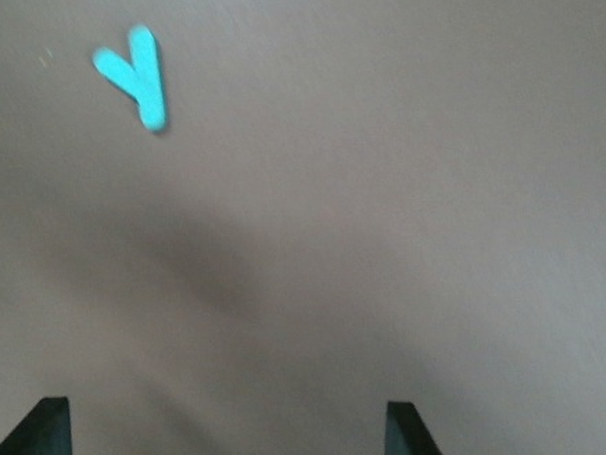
**Question:** Estimate the distance that separates the point at (230, 201) and the point at (569, 445).
A: 0.346 m B: 0.087 m C: 0.174 m
**Answer:** C

**Question:** what is distance of the point at (14, 81) to the camera
A: 0.193 m B: 0.282 m
**Answer:** A

**Question:** How far off is the point at (53, 52) from whoever took this picture?
A: 0.119 m B: 0.192 m C: 0.310 m D: 0.074 m
**Answer:** B

**Question:** Let me know the depth of the point at (569, 445).
A: 0.601 m B: 0.969 m C: 0.373 m D: 0.232 m
**Answer:** D

**Question:** From where this photo was taken, how far away is the point at (230, 201)?
A: 0.420 m B: 0.206 m
**Answer:** B

**Question:** How far apart, point to point, are the point at (214, 301) and the point at (53, 52)?
A: 0.058 m B: 0.113 m
**Answer:** B

